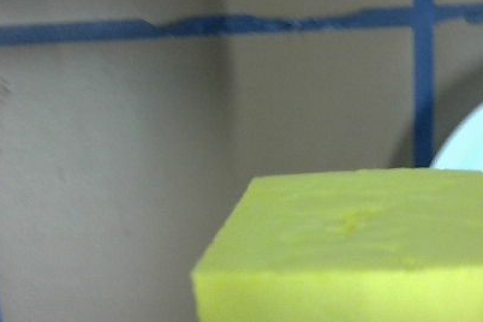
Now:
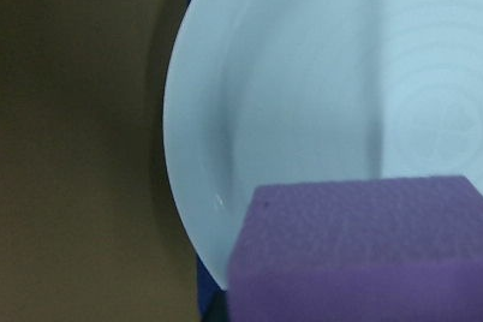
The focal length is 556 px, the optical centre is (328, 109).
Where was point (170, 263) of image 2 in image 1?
hidden
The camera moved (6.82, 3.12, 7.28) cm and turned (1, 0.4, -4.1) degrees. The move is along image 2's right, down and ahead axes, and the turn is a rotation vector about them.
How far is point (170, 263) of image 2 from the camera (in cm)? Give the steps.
Match in image 1: hidden, so can't triangulate
Depth ≈ 24.0 cm
